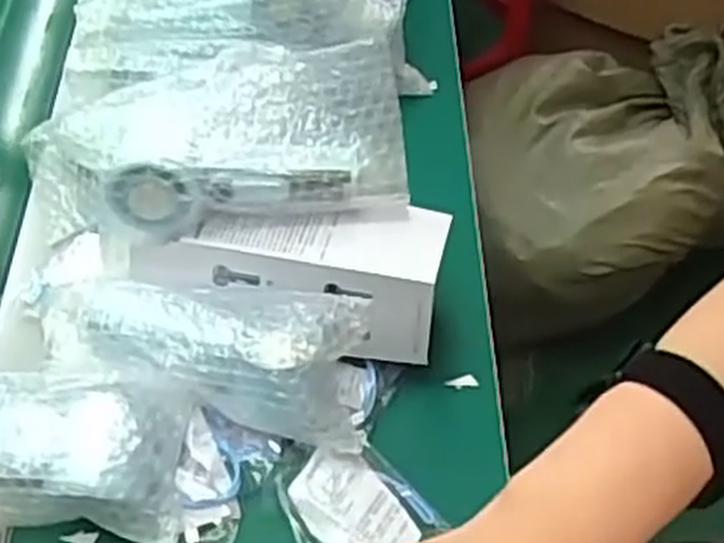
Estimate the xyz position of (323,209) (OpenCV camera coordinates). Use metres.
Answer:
(-0.024, -0.039, 0.592)

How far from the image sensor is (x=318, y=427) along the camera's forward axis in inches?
21.70

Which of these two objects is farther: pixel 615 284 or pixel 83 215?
pixel 615 284

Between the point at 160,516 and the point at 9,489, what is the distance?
8.3 cm

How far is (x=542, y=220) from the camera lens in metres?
1.322

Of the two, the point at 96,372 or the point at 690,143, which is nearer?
the point at 96,372

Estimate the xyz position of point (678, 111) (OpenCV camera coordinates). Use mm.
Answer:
(508, -256, 1522)

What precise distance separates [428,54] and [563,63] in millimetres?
703

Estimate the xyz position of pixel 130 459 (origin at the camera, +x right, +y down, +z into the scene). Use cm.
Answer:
(-12.7, 10.3, 51.9)

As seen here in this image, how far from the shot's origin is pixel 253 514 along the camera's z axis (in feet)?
1.860

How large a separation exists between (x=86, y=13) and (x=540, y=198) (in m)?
0.748

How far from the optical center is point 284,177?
1.893ft

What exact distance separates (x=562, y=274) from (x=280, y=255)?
834mm

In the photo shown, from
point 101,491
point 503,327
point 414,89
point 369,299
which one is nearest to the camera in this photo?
point 101,491

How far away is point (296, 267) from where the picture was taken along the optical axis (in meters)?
0.577

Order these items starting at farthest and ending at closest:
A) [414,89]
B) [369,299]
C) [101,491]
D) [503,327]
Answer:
[503,327]
[414,89]
[369,299]
[101,491]

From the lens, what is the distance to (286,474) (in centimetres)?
57.0

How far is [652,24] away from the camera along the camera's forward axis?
1623 mm

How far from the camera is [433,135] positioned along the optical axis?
810mm

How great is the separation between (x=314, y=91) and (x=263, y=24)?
0.571 feet

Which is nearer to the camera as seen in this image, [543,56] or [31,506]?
[31,506]

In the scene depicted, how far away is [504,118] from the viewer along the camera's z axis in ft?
4.626

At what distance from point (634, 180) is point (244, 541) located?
949mm
